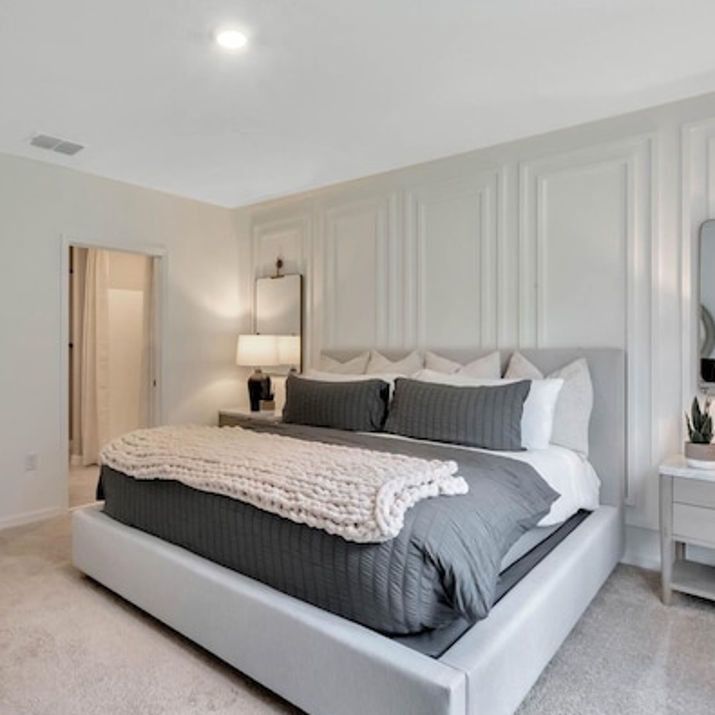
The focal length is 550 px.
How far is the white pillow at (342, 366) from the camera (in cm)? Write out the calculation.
Endpoints: (318, 364), (367, 362)
Actual span ≈ 37.0 cm
Apparent span = sqrt((367 - 318)^2 + (364 - 362)^2) = 49 px
Depth = focal length * actual span / apparent span = 550 * 37.0 / 49 = 415.3 cm
